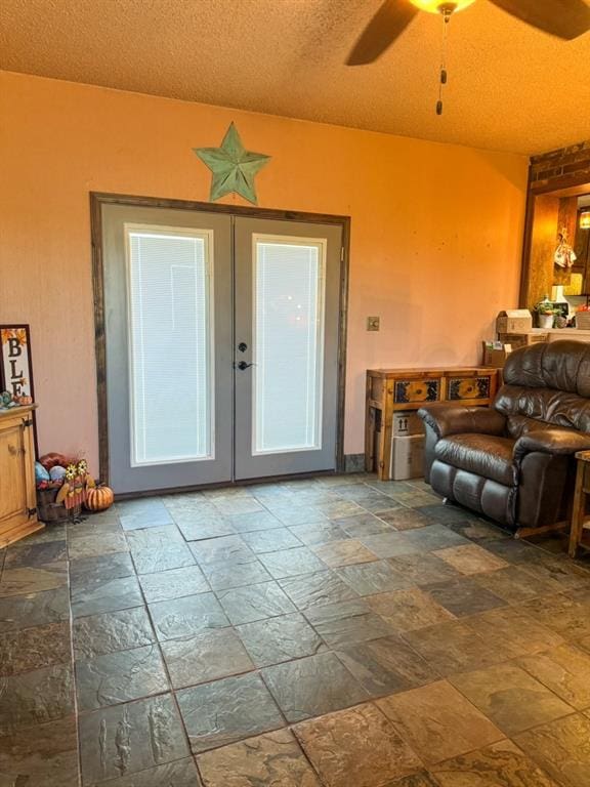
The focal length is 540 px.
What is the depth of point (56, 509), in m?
3.402
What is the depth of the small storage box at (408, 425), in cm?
441.8
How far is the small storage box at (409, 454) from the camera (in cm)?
440.6
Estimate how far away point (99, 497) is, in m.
3.590
